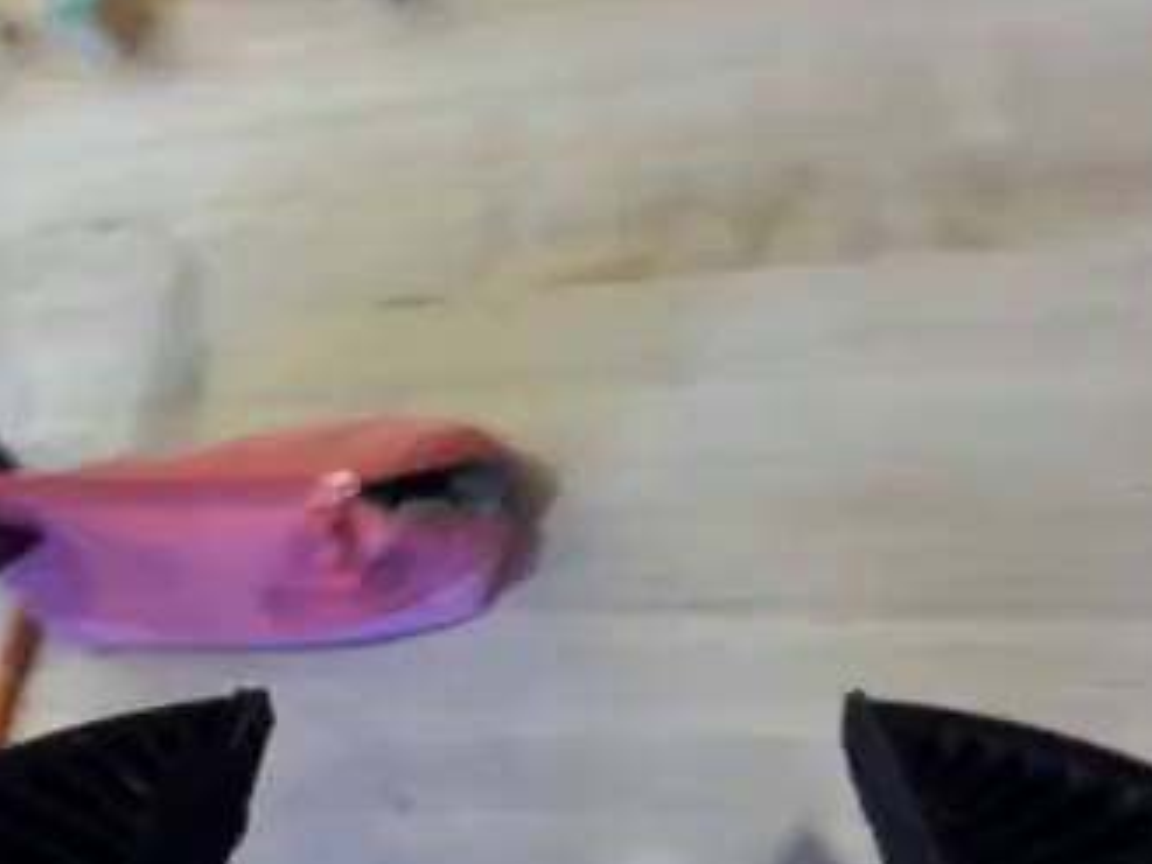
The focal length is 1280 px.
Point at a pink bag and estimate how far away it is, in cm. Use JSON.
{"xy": [299, 536], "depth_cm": 43.0}
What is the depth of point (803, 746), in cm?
43.4
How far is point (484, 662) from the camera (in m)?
0.484
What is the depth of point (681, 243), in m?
0.500
